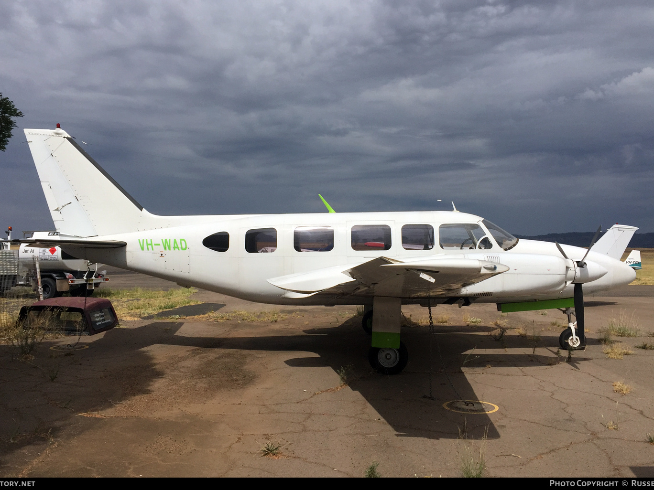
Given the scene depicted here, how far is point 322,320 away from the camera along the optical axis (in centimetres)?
1327

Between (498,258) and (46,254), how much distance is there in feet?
59.3

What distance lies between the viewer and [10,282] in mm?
16105

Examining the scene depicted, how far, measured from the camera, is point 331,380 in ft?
24.3

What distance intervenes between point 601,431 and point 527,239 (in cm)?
541

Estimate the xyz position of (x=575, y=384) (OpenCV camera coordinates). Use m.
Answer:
(4.08, 2.30, 6.98)

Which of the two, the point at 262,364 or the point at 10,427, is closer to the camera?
the point at 10,427

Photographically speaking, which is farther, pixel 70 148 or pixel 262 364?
pixel 70 148

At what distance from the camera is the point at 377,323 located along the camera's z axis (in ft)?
25.1

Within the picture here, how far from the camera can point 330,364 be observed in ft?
27.7

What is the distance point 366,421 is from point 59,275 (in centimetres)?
1701

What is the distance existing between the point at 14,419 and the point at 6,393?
1.33m

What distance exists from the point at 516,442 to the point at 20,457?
17.8 feet

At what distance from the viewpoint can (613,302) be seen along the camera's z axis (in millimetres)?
16738

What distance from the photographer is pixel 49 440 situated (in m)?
4.94

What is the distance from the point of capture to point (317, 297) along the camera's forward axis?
9078 mm

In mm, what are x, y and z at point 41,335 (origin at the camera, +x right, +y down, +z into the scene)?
(-6661, 2129, 9929)

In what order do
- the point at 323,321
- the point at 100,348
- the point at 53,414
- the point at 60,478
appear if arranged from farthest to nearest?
1. the point at 323,321
2. the point at 100,348
3. the point at 53,414
4. the point at 60,478

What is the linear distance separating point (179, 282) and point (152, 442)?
17.3 ft

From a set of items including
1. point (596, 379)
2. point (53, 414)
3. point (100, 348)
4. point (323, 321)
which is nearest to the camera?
point (53, 414)

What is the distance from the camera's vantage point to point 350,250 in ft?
29.8

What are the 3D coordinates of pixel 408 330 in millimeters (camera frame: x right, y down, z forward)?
(2199, 2320, 11525)

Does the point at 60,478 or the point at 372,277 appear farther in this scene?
the point at 372,277
